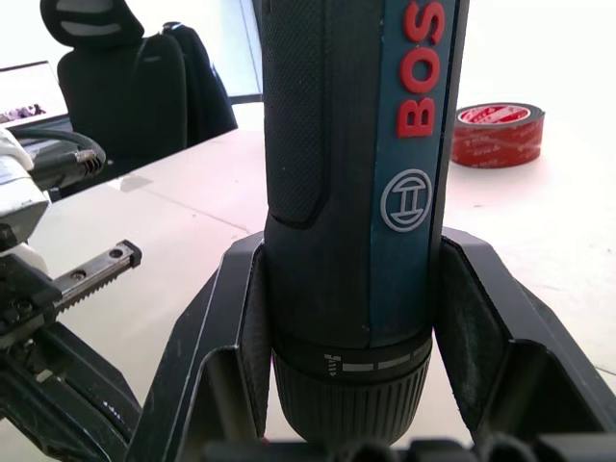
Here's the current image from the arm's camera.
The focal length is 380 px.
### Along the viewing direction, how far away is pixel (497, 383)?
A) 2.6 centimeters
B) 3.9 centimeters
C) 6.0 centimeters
C)

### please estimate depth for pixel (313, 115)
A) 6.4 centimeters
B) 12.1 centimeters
A)

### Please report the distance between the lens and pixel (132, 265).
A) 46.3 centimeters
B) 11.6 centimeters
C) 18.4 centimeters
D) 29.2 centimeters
C)

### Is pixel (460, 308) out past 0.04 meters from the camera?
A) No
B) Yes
B)

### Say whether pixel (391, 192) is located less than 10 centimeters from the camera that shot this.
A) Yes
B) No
A)

